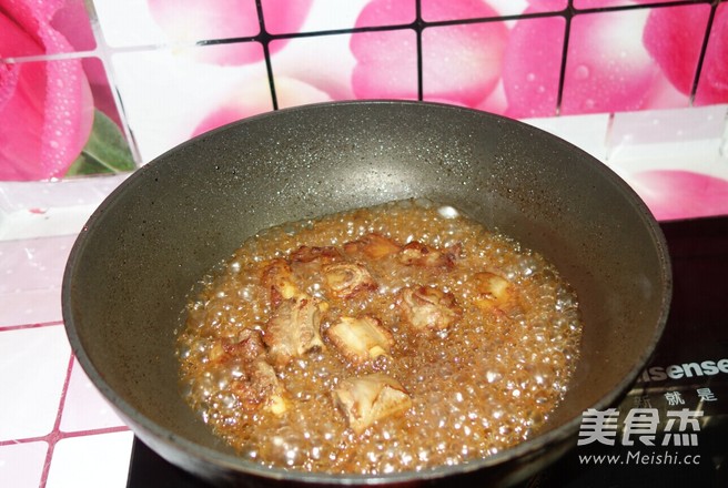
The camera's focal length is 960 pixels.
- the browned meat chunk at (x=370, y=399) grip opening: 2.7cm
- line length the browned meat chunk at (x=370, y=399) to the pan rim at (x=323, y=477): 10.2cm
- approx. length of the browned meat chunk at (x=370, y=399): 4.1cm
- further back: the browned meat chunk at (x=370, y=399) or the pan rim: The browned meat chunk
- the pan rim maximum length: 28.5cm
